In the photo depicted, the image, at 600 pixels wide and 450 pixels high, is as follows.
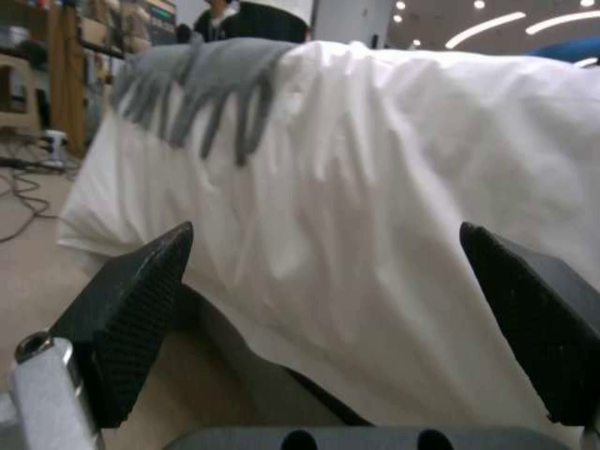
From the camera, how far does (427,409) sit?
0.271 metres

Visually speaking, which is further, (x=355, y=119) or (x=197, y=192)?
(x=197, y=192)

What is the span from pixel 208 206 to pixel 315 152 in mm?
198

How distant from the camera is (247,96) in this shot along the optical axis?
1.356 feet

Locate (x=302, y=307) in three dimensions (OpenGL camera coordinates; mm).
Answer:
(3, -66, -335)

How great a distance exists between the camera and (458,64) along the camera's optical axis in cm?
27.1

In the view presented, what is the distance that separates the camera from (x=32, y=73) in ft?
7.101

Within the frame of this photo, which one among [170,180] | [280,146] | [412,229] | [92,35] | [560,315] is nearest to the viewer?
[560,315]

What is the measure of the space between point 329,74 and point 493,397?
11.21 inches

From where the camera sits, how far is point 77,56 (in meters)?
2.033

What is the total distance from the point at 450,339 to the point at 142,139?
564mm

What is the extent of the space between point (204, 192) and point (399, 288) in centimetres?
31.4

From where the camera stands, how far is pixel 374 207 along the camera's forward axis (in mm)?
284

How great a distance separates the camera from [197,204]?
469 millimetres

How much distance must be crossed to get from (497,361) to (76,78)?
2636 millimetres

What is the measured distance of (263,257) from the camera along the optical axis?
368mm

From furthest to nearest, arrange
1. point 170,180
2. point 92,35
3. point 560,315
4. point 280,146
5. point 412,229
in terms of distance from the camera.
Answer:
point 92,35 → point 170,180 → point 280,146 → point 412,229 → point 560,315

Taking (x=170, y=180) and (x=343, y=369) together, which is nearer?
(x=343, y=369)

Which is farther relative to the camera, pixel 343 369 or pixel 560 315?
pixel 343 369

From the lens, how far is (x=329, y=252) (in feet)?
1.028

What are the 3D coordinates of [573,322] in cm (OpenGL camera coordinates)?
(6.8, -1.8, -7.5)

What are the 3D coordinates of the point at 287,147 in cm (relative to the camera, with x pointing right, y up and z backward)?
(-1.4, 7.1, -36.4)

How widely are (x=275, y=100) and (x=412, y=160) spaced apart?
7.51 inches
